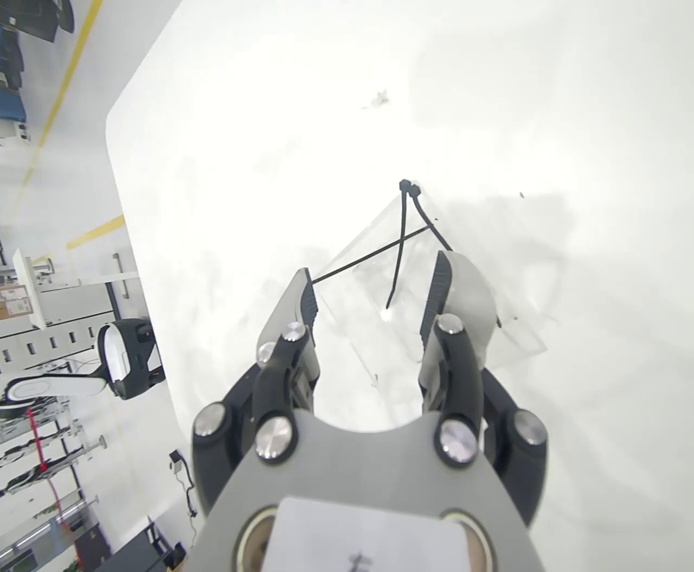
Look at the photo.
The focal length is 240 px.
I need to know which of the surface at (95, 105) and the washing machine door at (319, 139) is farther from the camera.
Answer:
Not in frame.
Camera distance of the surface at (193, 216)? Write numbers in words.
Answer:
Thirty-one centimetres.
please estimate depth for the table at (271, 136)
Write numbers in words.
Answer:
Twenty-two centimetres.
